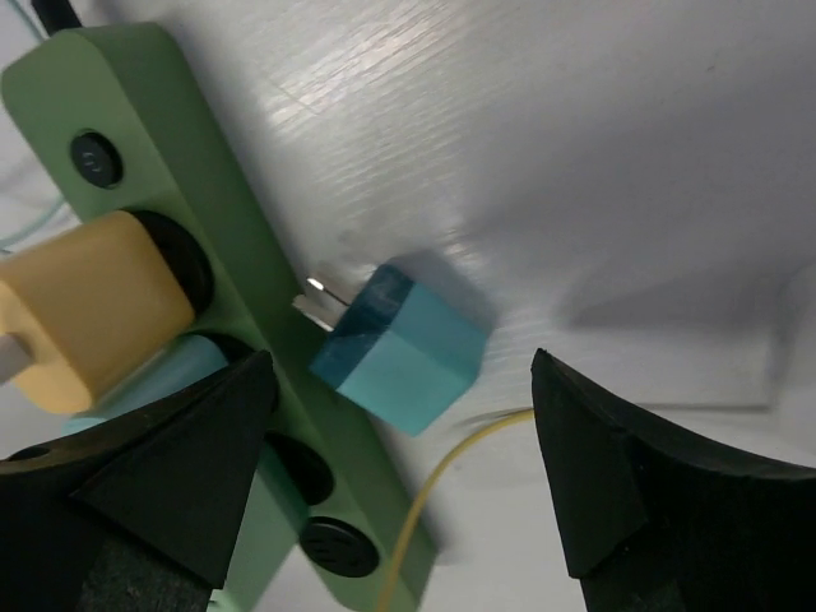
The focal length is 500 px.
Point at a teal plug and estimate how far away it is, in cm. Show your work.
Location: (400, 353)
Endpoints: (343, 314), (462, 393)
Size in the image = √((462 - 343)² + (393 - 314)²) = 143 px
Physical size ≈ 4.4 cm
Depth = focal length × physical size / size in the image = 500 × 4.4 / 143 = 15.4 cm
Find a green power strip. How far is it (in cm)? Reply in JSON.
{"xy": [117, 82], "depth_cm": 13.0}
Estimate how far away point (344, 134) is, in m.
0.149
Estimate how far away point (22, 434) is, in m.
0.300
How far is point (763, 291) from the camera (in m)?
0.136
